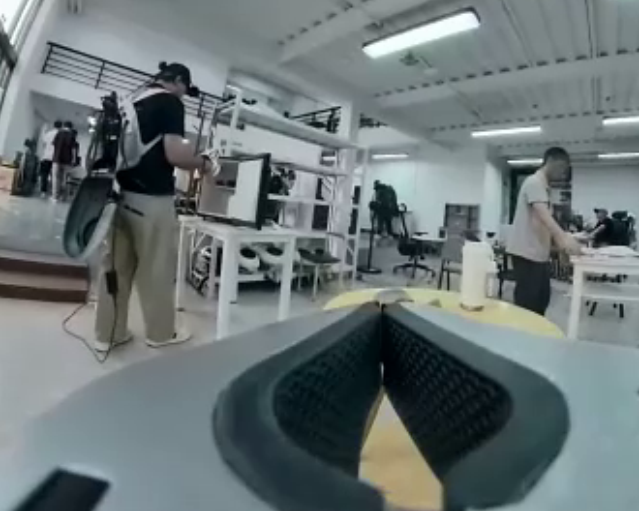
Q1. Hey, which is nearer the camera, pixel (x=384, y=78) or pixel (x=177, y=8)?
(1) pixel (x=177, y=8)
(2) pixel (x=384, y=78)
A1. (1)

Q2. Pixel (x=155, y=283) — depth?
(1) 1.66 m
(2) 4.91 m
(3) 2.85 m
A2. (1)

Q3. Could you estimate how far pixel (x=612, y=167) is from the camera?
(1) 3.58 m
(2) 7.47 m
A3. (1)

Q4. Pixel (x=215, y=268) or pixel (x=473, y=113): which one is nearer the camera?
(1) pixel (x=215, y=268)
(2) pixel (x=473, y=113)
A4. (1)

